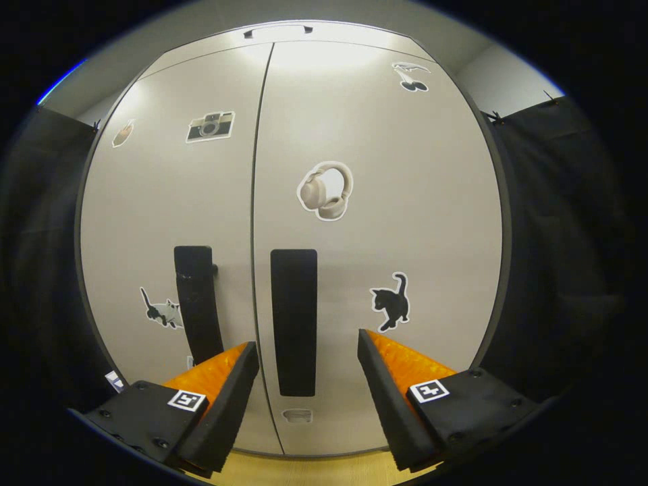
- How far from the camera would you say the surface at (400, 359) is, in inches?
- I'd say 4.0 in.
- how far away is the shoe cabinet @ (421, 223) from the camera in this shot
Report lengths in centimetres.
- Depth: 18.6 cm.
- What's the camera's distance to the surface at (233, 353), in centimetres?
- I'd say 11.7 cm.
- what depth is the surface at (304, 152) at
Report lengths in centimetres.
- Roughly 17.8 cm.
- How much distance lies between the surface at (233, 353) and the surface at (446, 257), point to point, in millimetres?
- Best guess: 204 mm.
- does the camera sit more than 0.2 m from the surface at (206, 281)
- No
